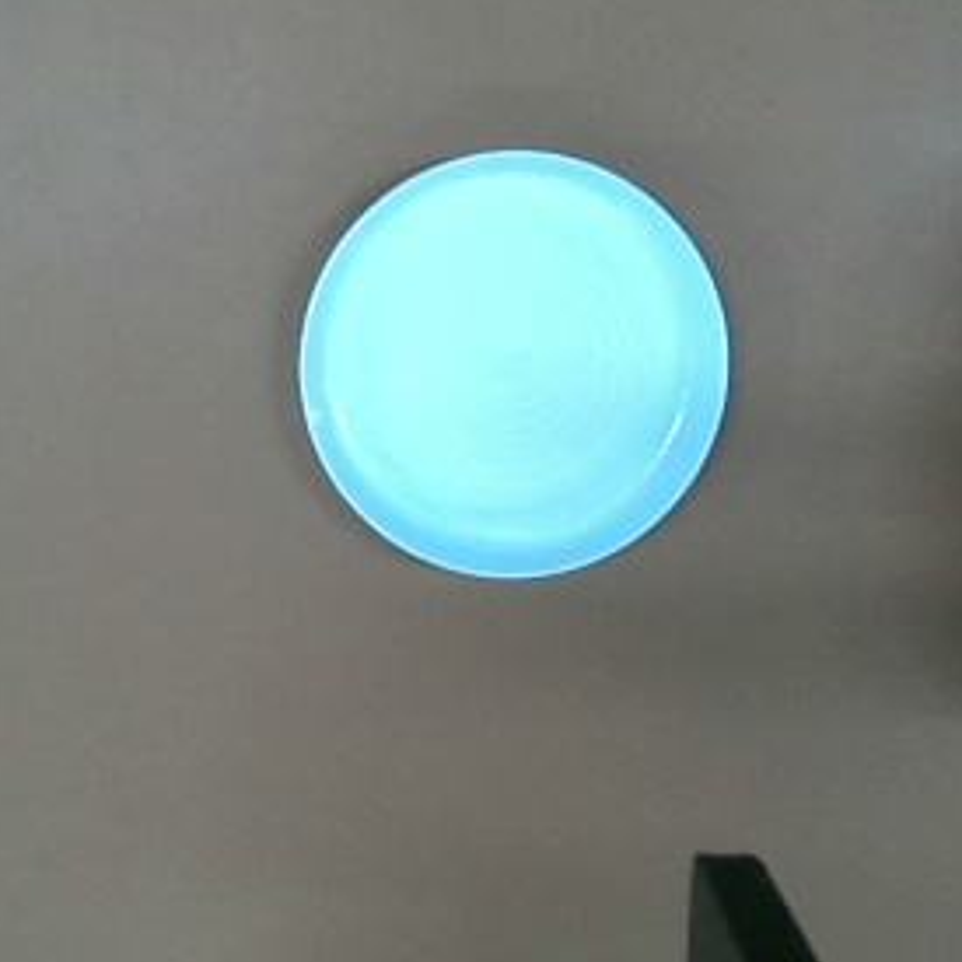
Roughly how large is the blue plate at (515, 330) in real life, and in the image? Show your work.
Physical size ≈ 18.6 cm
Edge pixels: (302, 363), (729, 363)
Size in pixels = 729 − 302 = 427 px
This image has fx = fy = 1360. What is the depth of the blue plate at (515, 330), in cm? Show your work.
Depth = focal length × physical size ÷ size in pixels = 1360 × 18.6 ÷ 427 = 59.2 cm
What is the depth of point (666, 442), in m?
0.598
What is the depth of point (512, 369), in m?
0.601
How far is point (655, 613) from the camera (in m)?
0.620
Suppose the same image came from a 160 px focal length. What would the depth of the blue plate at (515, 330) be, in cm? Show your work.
Depth = focal length × physical size ÷ size in pixels = 160 × 18.6 ÷ 427 = 7.0 cm
